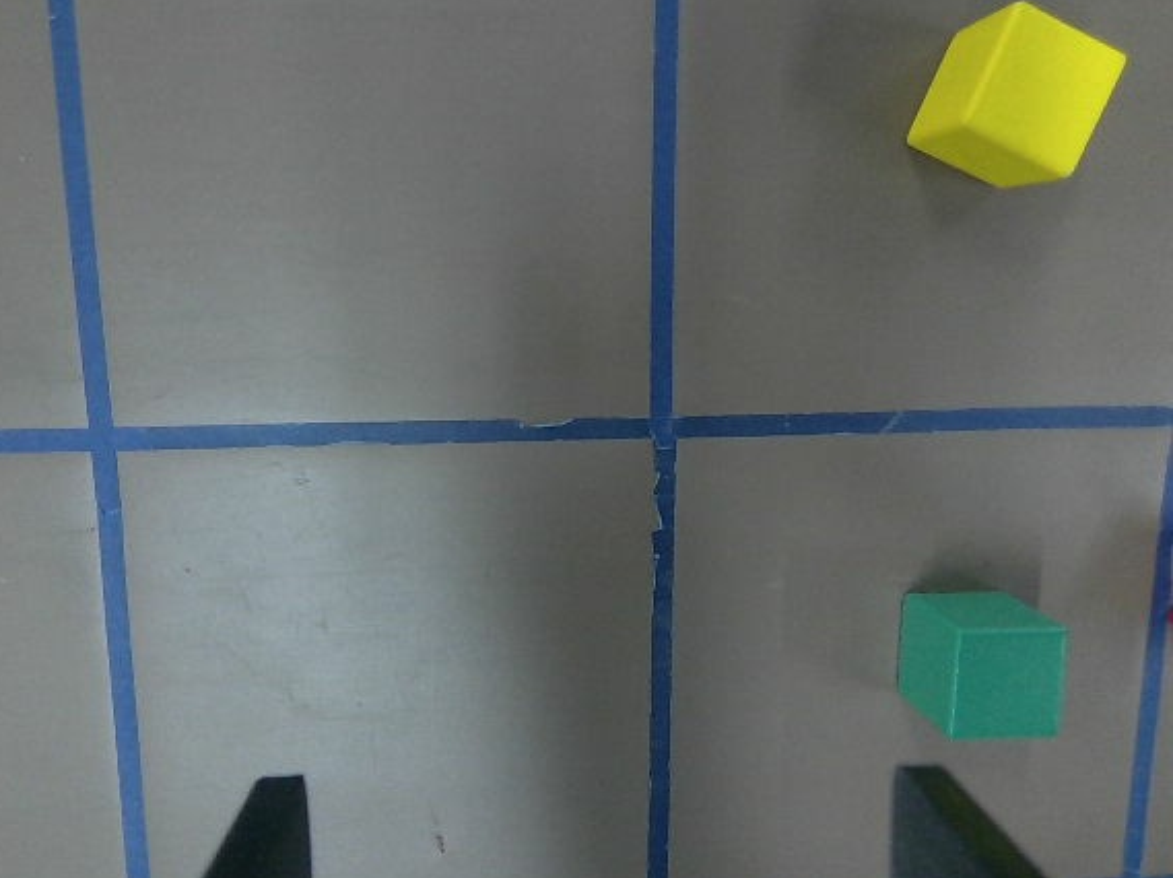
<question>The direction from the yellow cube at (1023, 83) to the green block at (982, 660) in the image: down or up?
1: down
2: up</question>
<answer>1: down</answer>
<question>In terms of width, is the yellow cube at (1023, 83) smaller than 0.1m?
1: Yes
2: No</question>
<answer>1: Yes</answer>
